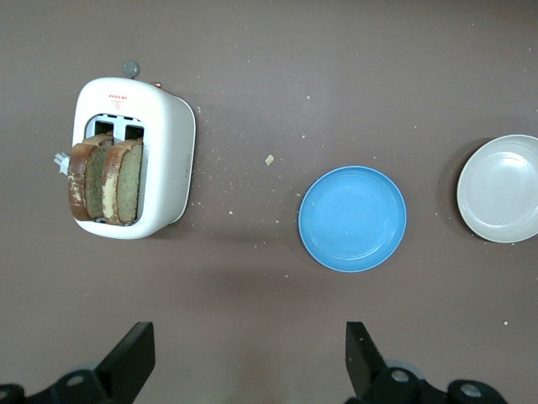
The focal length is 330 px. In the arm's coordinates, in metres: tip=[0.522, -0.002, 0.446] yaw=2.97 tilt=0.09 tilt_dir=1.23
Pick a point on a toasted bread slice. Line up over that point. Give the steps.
Toasted bread slice: at (85, 172)
Where the gripper would land: (269, 196)
Gap right in the image ~ -0.212 m
Gap up in the image ~ 0.067 m
Image right, in the arm's axes = (cos(yaw), sin(yaw)) = (cos(2.97), sin(2.97)) = (-0.985, 0.171)
Image up, in the arm's axes = (-sin(yaw), cos(yaw)) = (-0.171, -0.985)
Move = gap right * image right + gap up * image up = -0.212 * (-0.985, 0.171) + 0.067 * (-0.171, -0.985) = (0.197, -0.102) m
Goal = tip + move = (0.522, -0.002) + (0.197, -0.102) = (0.719, -0.104) m
Distance to move = sqrt(0.197**2 + (-0.102)**2) = 0.222 m
Lined up to begin with (within 0.02 m)? 0.222 >= 0.02, so no
